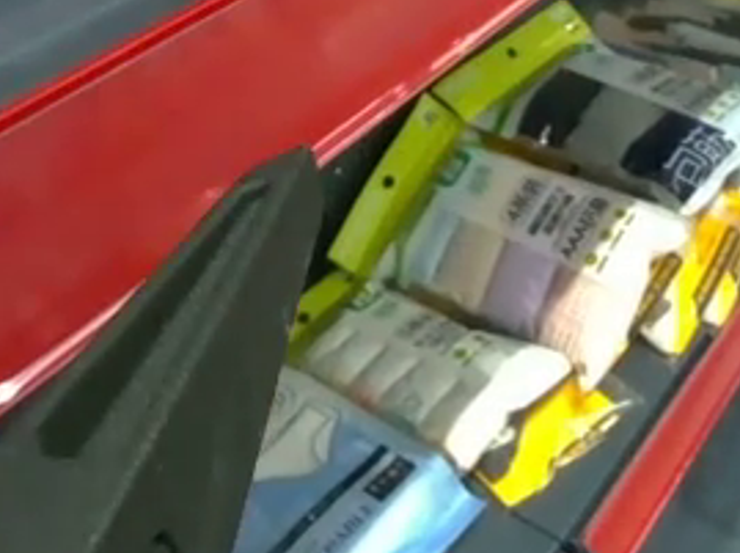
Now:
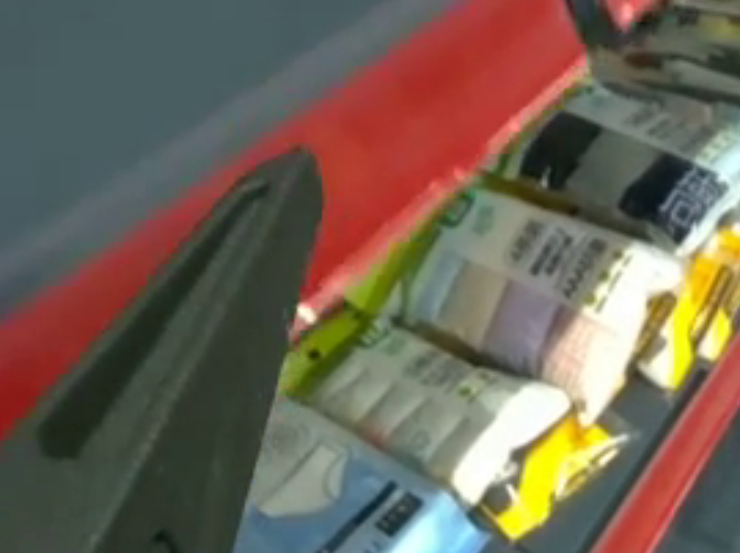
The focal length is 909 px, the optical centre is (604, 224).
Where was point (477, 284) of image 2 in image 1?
[473, 244]
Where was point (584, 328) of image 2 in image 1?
[584, 289]
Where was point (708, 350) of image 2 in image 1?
[713, 315]
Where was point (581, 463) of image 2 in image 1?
[582, 429]
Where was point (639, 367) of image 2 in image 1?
[642, 330]
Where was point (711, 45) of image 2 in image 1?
[716, 9]
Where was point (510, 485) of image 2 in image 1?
[506, 450]
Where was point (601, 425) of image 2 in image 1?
[602, 390]
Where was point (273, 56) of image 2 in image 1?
out of view
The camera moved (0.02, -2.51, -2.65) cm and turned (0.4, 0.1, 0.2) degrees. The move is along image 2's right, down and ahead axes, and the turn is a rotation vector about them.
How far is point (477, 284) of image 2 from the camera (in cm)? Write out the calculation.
Same point in image 1: (473, 244)
Lens distortion: small
Corrected for the turn = (473, 244) rotated by (-0.4, -0.1, -0.2) degrees = (471, 251)
Shift in y = 251 - 284 = -33 px
Pixels from centre = 251 - 224 = 27 px
Depth = (focal length * move down - pixels from centre * move ahead) / shift = (909 * (-2.51) - 27 * (-2.65)) / (-33) = (-2281.59 - (-71.55)) / (-33) = -2210.04 / (-33) = 67.0 cm
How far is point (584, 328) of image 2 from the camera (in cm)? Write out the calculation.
Same point in image 1: (584, 289)
Lens distortion: small
Corrected for the turn = (584, 289) rotated by (-0.4, -0.1, -0.2) degrees = (583, 295)
Shift in y = 295 - 328 = -33 px
Pixels from centre = 295 - 224 = 71 px
Depth = (focal length * move down - pixels from centre * move ahead) / shift = (909 * (-2.51) - 71 * (-2.65)) / (-33) = (-2281.59 - (-188.15)) / (-33) = -2093.44 / (-33) = 63.4 cm
